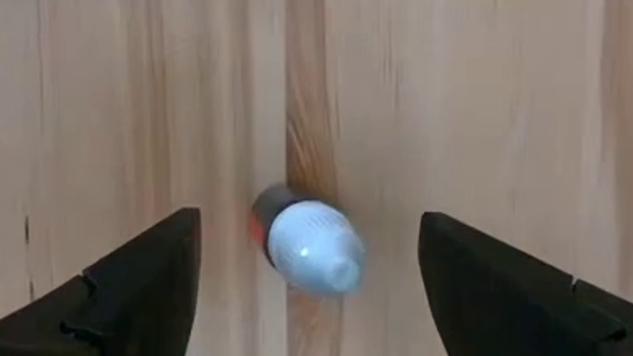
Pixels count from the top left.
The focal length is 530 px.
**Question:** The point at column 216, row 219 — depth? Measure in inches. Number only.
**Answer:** 5.3

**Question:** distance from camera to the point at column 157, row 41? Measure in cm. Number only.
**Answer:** 12.5

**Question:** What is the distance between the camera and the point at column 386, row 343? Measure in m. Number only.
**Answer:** 0.153

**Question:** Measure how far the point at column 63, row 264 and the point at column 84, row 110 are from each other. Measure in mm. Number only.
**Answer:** 39

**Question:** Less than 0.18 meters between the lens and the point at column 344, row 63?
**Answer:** Yes.

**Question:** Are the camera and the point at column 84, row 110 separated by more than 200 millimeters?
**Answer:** No.

